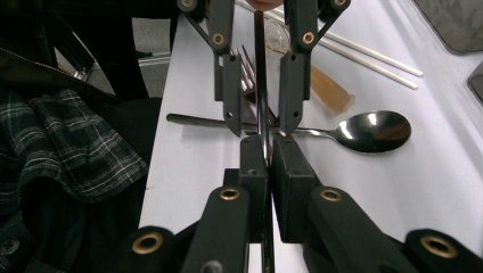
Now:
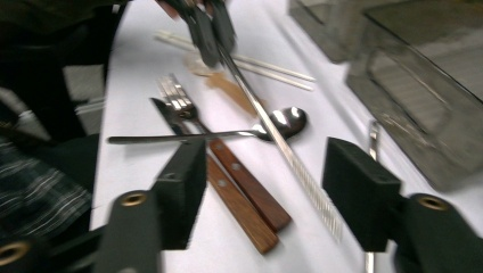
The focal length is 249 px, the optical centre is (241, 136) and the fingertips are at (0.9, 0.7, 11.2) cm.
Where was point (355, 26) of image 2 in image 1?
out of view
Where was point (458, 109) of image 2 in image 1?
out of view
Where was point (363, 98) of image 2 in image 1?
out of view
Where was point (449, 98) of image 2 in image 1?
out of view
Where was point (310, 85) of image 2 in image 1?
[414, 81]
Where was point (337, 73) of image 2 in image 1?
[458, 69]
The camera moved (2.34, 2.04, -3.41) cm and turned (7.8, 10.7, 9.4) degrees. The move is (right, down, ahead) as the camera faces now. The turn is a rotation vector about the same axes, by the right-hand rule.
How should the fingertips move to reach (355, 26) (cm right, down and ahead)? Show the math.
Same point in image 1: out of view, so can't triangulate
Depth ≈ 26.3 cm
Right of the camera ≈ 12.3 cm
Down from the camera ≈ -11.8 cm
From the fingertips = (right, down, depth) - fingertips = (12.3, -11.8, 26.3) - (0.9, 0.7, 11.2) = (11.4, -12.5, 15.1) cm
Is that point where the fingertips would close? no
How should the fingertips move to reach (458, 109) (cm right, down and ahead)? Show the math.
Same point in image 1: out of view, so can't triangulate
Depth ≈ 15.4 cm
Right of the camera ≈ 13.6 cm
Down from the camera ≈ -1.7 cm
From the fingertips = (right, down, depth) - fingertips = (13.6, -1.7, 15.4) - (0.9, 0.7, 11.2) = (12.7, -2.4, 4.2) cm
Is that point where the fingertips would close? no
